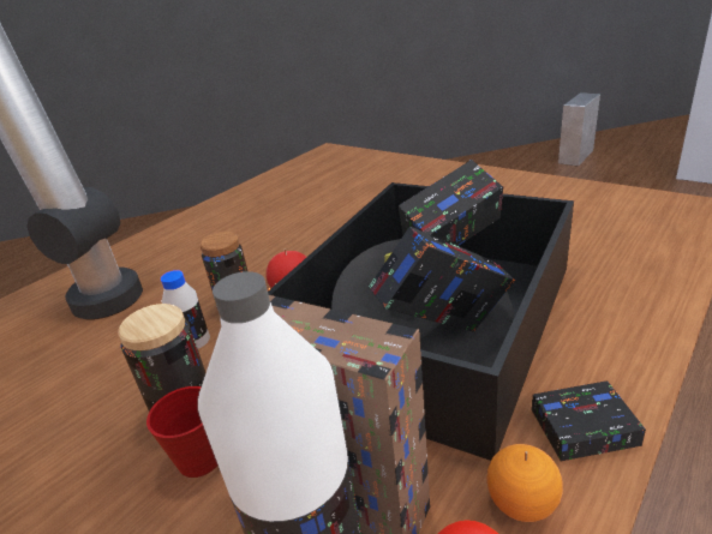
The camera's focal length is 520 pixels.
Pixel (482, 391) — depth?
0.499 meters, roughly.
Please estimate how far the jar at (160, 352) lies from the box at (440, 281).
~0.318 meters
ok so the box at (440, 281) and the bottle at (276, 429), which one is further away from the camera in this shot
Farther: the box
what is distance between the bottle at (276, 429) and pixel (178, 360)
~0.317 meters
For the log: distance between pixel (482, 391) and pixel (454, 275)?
Looks like 0.149 meters.
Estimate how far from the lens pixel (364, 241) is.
Roughly 0.837 meters.
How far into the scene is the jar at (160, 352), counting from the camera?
Estimated at 0.564 meters.
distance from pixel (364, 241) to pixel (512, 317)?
Approximately 0.263 meters.
